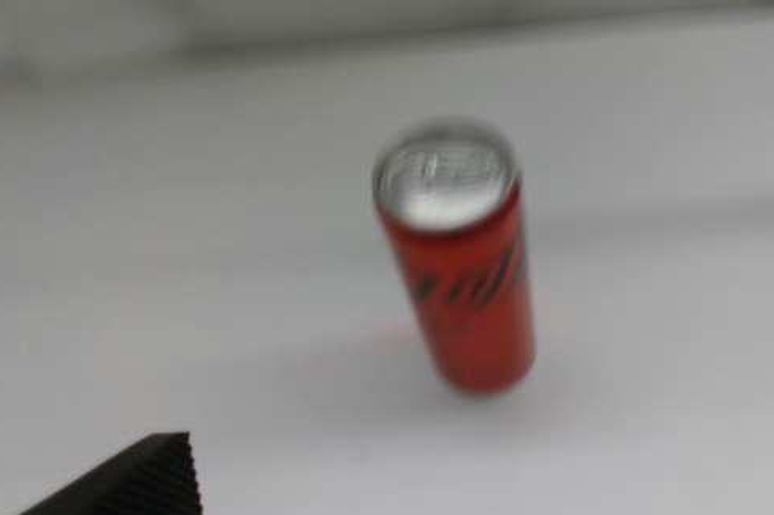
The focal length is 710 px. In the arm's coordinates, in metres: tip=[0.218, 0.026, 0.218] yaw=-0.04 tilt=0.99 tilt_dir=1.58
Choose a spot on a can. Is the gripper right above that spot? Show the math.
Can: pixel (460, 252)
Where the gripper would land: below the picture
Offset right in the picture ≈ -0.017 m
Offset up in the picture ≈ 0.113 m
Picture right, in the arm's axes = (cos(yaw), sin(yaw)) = (cos(-0.04), sin(-0.04)) = (0.999, -0.040)
Picture up, in the arm's axes = (-sin(yaw), cos(yaw)) = (0.040, 0.999)
Move = offset right · picture right + offset up · picture up = -0.017 · (0.999, -0.040) + 0.113 · (0.040, 0.999) = (-0.012, 0.114) m
Goal = tip + move = (0.218, 0.026) + (-0.012, 0.114) = (0.206, 0.140) m
Length of the move = √((-0.012)² + 0.114²) = 0.115 m
Lined up (within 0.02 m)? 0.115 ≥ 0.02, so no
